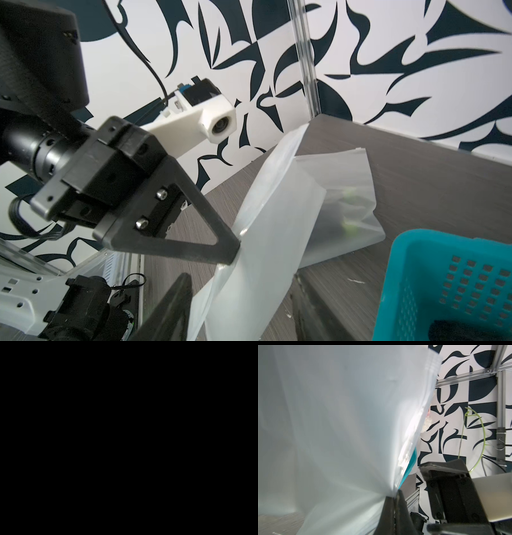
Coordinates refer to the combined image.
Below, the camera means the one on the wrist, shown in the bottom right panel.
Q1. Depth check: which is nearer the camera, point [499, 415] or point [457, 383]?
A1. I'd say point [499, 415].

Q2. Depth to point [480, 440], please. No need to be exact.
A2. The camera is 23 inches from point [480, 440].

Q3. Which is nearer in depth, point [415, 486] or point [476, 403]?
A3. It looks like point [476, 403] is nearer.

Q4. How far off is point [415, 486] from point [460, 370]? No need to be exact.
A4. About 30 inches, straight-line.

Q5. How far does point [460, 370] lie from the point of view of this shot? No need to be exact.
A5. 24 inches, roughly.

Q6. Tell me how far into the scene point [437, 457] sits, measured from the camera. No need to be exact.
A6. Looks like 28 inches.

